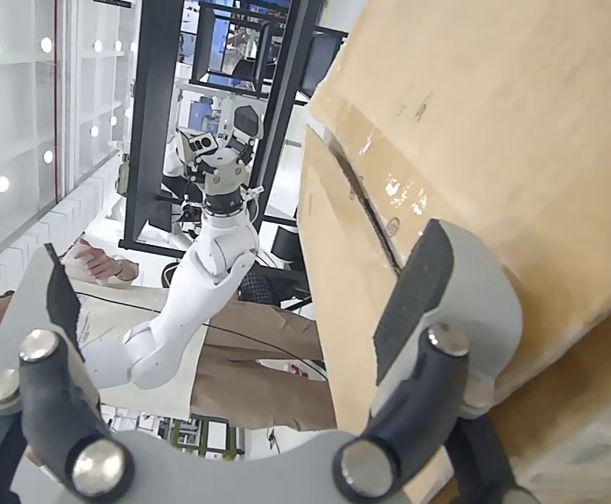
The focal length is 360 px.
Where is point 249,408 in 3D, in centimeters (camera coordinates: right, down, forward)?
(-15.2, 42.0, 99.0)

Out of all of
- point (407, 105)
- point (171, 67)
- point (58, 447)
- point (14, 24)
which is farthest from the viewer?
point (14, 24)

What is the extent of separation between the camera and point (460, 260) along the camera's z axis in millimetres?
86

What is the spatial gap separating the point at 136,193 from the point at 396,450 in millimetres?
835

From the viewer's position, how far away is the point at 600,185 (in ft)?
0.281

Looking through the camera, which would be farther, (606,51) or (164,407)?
(164,407)

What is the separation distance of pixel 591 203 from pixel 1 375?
5.29 inches

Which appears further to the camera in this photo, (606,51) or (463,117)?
(463,117)

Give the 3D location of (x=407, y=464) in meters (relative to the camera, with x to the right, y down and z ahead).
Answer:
(0.017, 0.036, 0.068)

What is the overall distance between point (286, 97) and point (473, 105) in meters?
0.732

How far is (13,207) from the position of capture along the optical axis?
4819mm

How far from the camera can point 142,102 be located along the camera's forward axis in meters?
0.700

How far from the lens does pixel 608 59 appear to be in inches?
3.51

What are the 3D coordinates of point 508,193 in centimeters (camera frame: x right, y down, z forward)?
(5.7, -1.6, 10.9)

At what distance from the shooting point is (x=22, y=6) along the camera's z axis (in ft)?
13.610

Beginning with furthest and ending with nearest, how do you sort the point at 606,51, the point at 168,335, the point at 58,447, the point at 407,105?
1. the point at 168,335
2. the point at 407,105
3. the point at 606,51
4. the point at 58,447

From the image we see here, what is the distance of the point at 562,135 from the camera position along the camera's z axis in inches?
3.82

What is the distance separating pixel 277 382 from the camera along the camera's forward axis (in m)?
1.029

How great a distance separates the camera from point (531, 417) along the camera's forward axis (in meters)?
0.119

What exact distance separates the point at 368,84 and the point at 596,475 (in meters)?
0.205

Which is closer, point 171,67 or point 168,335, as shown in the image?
point 168,335

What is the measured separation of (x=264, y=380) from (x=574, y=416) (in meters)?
0.978

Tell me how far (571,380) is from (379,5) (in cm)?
24.7
